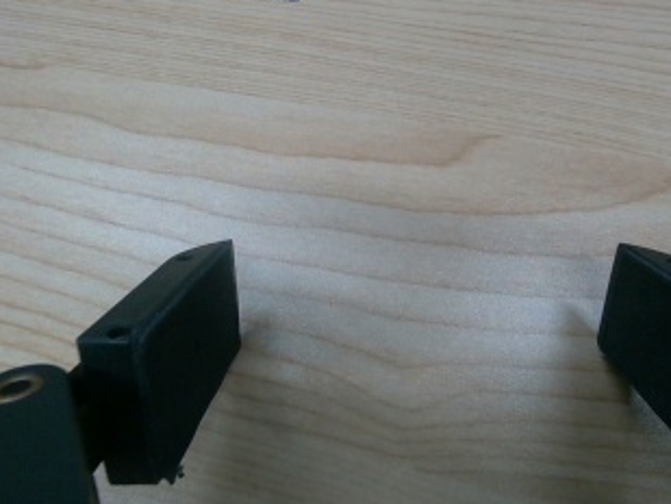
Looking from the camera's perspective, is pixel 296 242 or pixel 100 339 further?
pixel 296 242

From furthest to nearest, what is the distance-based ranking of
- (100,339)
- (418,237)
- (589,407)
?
(418,237), (589,407), (100,339)

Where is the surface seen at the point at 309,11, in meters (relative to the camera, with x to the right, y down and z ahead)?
(-0.010, -0.092, 0.181)

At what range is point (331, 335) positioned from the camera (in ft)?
0.435

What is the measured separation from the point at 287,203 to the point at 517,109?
0.084 m

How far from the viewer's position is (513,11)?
0.174 meters

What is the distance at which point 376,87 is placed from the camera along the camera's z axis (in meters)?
0.164

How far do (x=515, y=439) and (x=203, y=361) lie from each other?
8.2 centimetres

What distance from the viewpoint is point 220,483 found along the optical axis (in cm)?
12.2

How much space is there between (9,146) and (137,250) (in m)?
0.064

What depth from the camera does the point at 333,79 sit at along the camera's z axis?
6.57 inches

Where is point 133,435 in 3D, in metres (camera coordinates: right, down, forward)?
(-0.029, 0.027, 0.072)

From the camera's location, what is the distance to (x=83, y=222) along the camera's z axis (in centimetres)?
15.3

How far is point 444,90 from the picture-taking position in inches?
6.34

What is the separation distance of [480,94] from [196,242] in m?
0.106

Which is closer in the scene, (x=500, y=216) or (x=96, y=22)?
(x=500, y=216)

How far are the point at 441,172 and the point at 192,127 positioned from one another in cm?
8.5

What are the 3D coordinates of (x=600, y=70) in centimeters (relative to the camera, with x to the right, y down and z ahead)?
(9.4, -6.4, 15.9)

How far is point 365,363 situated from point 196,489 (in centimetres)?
5.3

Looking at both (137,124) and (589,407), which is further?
(137,124)

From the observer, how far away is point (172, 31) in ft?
0.598

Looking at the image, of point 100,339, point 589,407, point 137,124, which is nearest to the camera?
point 100,339

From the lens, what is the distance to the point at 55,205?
6.15 inches
